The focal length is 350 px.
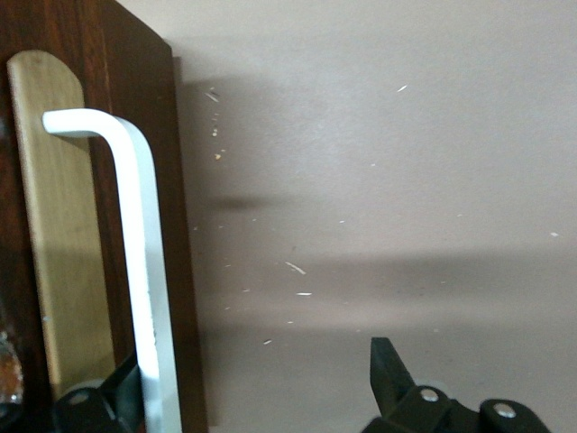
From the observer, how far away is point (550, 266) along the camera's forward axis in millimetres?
235

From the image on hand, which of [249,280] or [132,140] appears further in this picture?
[249,280]

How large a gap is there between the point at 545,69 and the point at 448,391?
0.226m

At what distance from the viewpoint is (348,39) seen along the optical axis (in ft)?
0.795

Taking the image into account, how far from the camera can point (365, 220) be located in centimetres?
25.3

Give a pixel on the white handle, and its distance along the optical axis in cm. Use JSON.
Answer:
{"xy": [136, 270], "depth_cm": 12.2}

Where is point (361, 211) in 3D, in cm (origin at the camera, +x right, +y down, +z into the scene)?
(5.1, -0.6, 25.3)

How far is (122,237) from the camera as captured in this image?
16.6cm

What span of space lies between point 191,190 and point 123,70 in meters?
0.102

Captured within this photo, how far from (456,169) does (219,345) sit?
0.224 m

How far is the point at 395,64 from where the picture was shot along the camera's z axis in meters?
0.239

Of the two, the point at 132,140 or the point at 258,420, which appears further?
the point at 258,420

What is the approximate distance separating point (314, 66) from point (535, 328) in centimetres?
24.1

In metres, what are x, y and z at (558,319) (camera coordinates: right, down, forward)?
(0.184, 0.068, 0.238)

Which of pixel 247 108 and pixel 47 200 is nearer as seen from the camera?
pixel 47 200

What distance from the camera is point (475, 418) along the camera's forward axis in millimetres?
98

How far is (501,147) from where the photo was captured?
0.763 feet

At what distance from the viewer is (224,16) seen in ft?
0.838
